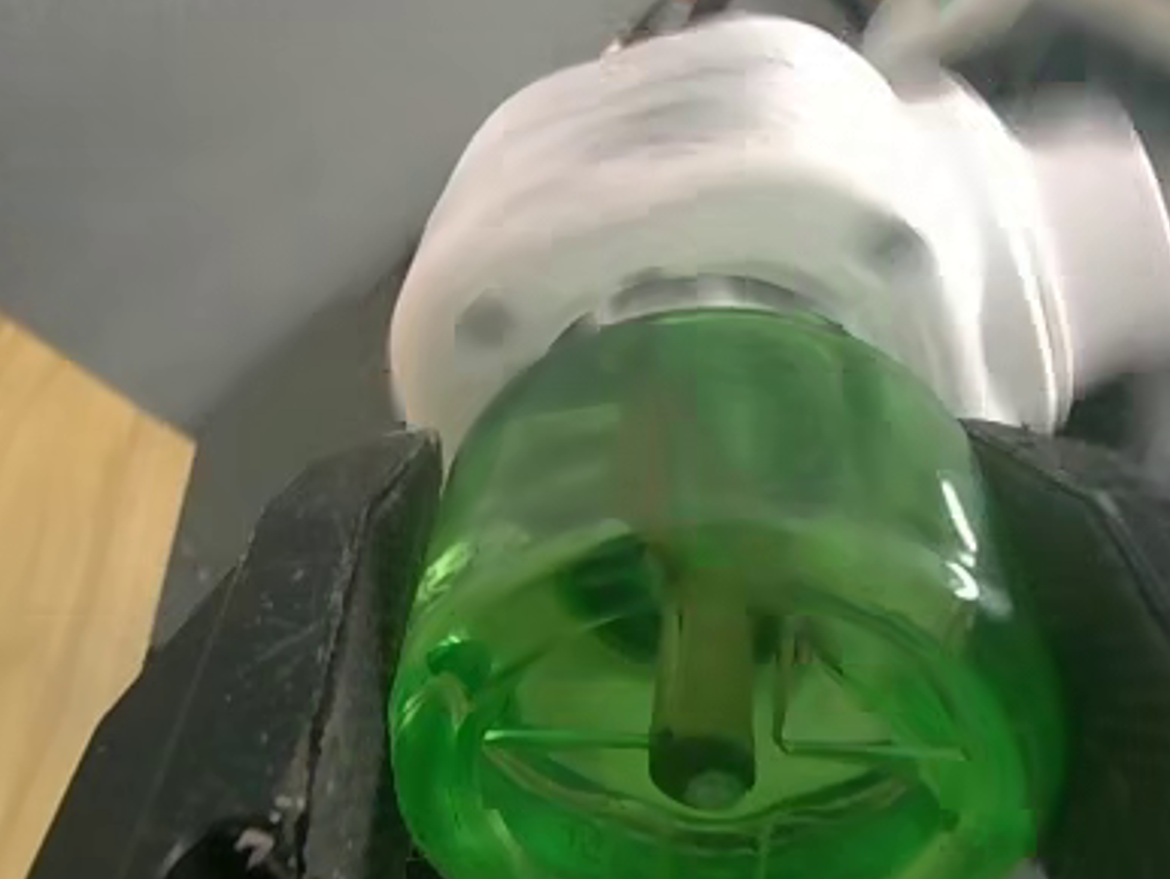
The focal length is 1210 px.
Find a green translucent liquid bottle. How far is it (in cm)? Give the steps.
Location: (725, 698)
Opposite edges: (392, 706), (1005, 590)
Span in the image = √((1005 − 392)² + (706 − 590)²) = 624 px
Actual span ≈ 3.9 cm
Depth = focal length × actual span / span in the image = 1210 × 3.9 / 624 = 7.6 cm
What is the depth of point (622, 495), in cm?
7.6
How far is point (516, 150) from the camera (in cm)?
11.8
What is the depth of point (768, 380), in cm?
8.6
